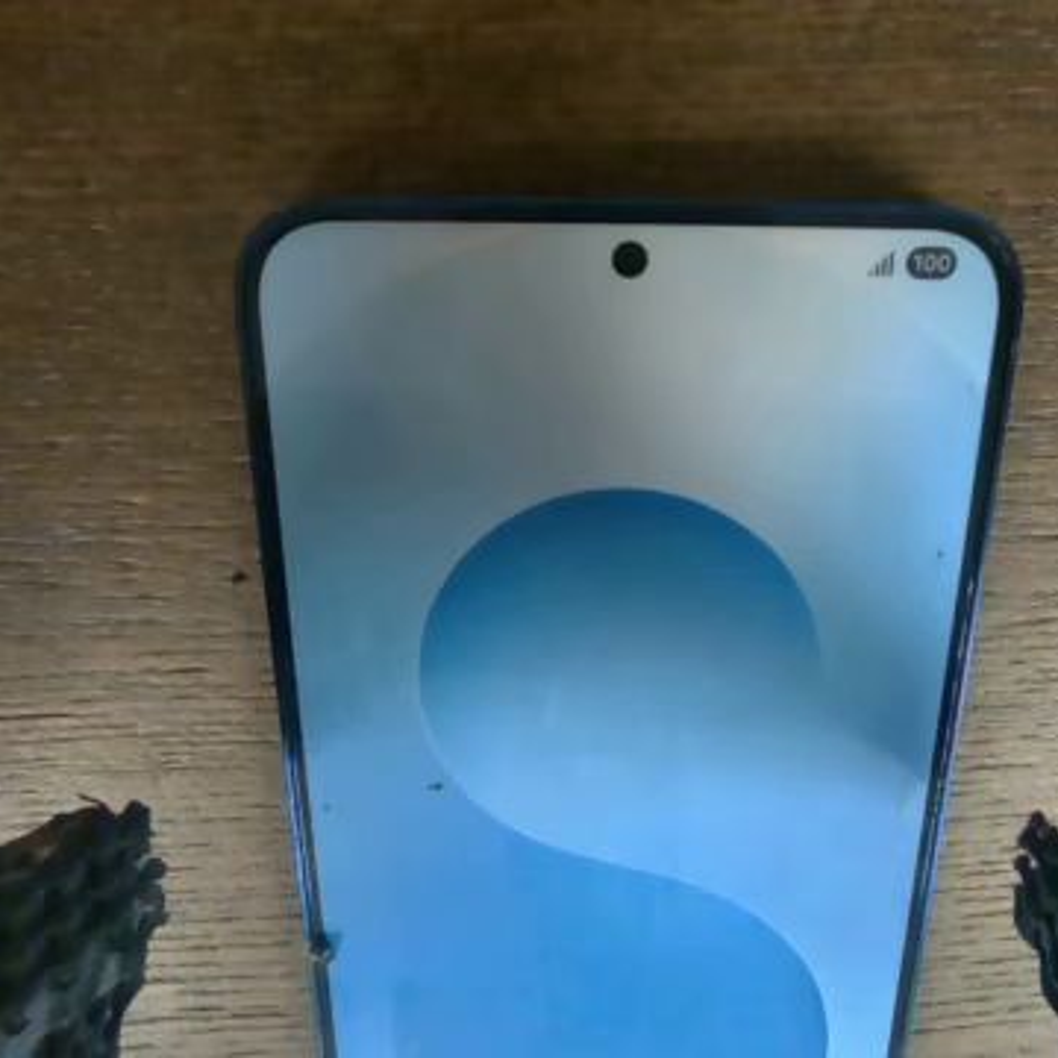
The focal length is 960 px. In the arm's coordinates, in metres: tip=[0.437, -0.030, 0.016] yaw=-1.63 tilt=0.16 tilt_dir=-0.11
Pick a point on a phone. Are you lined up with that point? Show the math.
Phone: at (630, 412)
Spot straight below the gripper: (601, 790)
Error right in the picture ~ 0.002 m
Error up in the picture ~ 0.044 m
Picture right, in the arm's axes = (cos(yaw), sin(yaw)) = (cos(-1.63), sin(-1.63)) = (-0.059, -0.998)
Picture up, in the arm's axes = (-sin(yaw), cos(yaw)) = (0.998, -0.059)
Move = error right * picture right + error up * picture up = 0.002 * (-0.059, -0.998) + 0.044 * (0.998, -0.059) = (0.044, -0.005) m
Goal = tip + move = (0.437, -0.030) + (0.044, -0.005) = (0.481, -0.035) m
Distance to move = sqrt(0.044**2 + (-0.005)**2) = 0.044 m
Lined up (within 0.02 m)? 0.044 >= 0.02, so no
